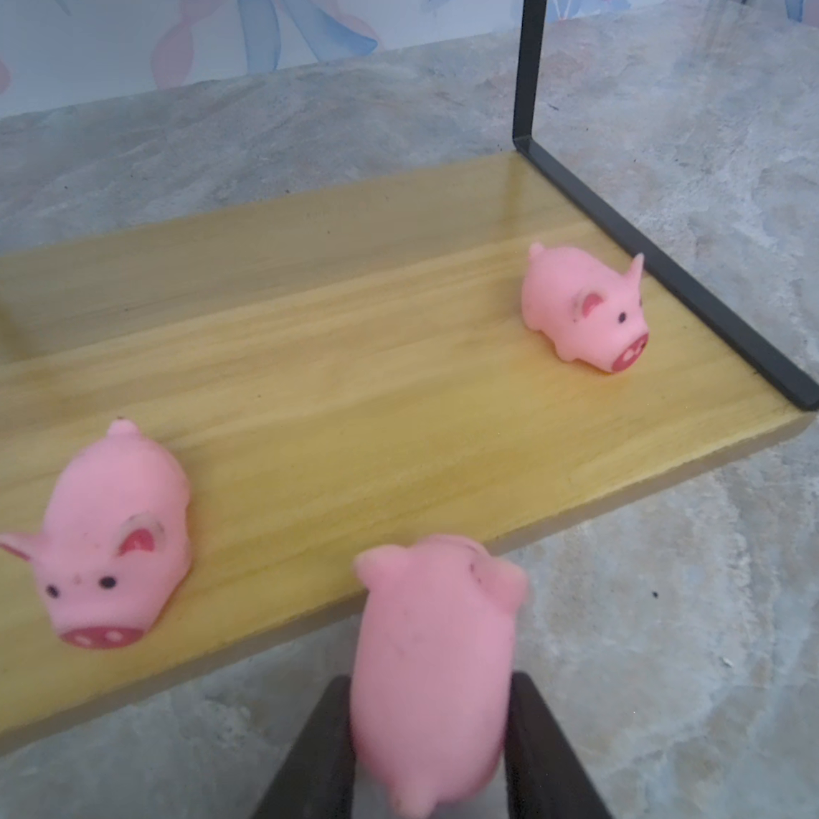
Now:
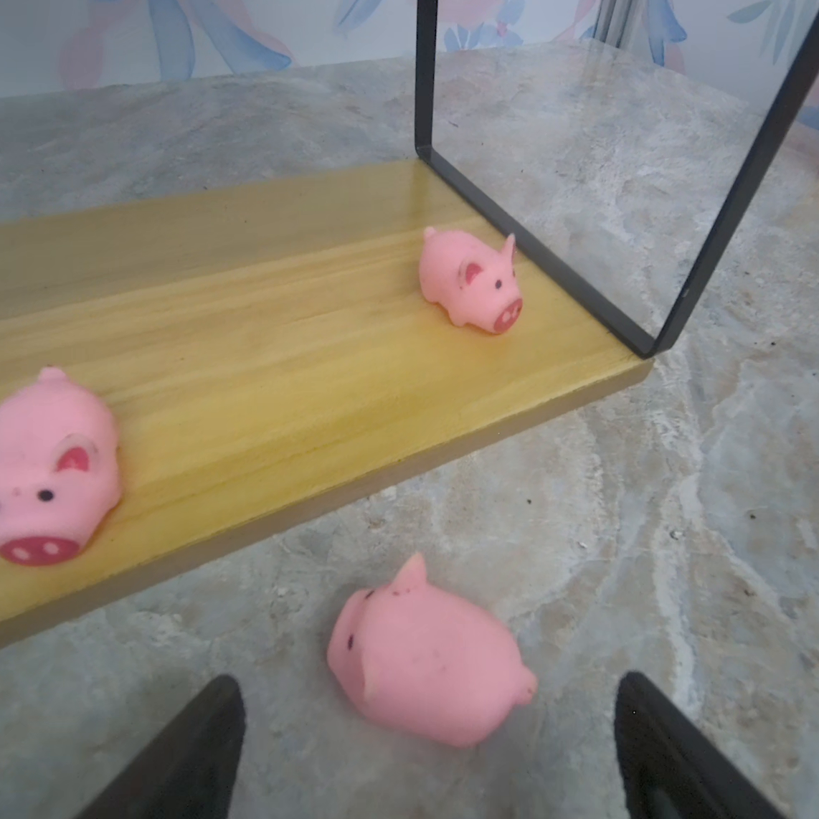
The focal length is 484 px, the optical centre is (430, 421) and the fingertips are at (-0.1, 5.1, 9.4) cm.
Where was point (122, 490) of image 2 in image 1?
[192, 559]
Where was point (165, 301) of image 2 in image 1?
[243, 326]
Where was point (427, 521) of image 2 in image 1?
[529, 612]
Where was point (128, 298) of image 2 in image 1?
[206, 323]
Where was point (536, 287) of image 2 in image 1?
[660, 312]
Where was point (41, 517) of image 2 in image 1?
[102, 606]
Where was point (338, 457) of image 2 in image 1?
[427, 528]
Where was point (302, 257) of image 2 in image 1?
[387, 274]
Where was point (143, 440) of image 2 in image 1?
[216, 496]
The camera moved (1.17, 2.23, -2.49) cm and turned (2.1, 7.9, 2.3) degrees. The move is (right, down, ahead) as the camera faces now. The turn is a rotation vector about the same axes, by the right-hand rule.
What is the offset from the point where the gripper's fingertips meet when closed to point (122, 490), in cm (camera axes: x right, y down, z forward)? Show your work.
Match in image 1: (192, 559)
Lens distortion: small
With the camera's turn undone = (192, 559) rotated by (-2.1, -7.9, -2.3) degrees = (106, 603)
Disparity in y = 603 - 490 = 113 px
Pixels from centre = 603 - 421 = 182 px
Depth = (focal length × move down - pixels from centre × move ahead) / disparity = (484 × 2.23 - 182 × (-2.49)) / 113 = (1079.32 - (-453.18)) / 113 = 1532.5 / 113 = 13.6 cm
Right of the camera = (x - centre x) × depth / focal length = (122 - 430) × 13.6 / 484 = -8.7 cm
Down from the camera = (y - centre y) × depth / focal length = (490 - 421) × 13.6 / 484 = 1.9 cm
Offset = (right, down, depth) - fingertips = (-8.7, 1.9, 13.6) - (-0.1, 5.1, 9.4) = (-8.6, -3.2, 4.2) cm
Is that point where the fingertips would close? no
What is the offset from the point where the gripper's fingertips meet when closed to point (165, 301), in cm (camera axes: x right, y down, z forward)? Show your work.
Match in image 1: (243, 326)
Lens distortion: small
With the camera's turn undone = (243, 326) rotated by (-2.1, -7.9, -2.3) degrees = (159, 348)
Disparity in y = 348 - 301 = 47 px
Pixels from centre = 348 - 421 = -73 px
Depth = (focal length × move down - pixels from centre × move ahead) / disparity = (484 × 2.23 - (-73) × (-2.49)) / 47 = (1079.32 - 181.77) / 47 = 897.55 / 47 = 19.1 cm
Right of the camera ≈ -10.5 cm
Down from the camera ≈ -4.4 cm
Offset = (right, down, depth) - fingertips = (-10.5, -4.4, 19.1) - (-0.1, 5.1, 9.4) = (-10.4, -9.5, 9.7) cm
Is that point where the fingertips would close? no
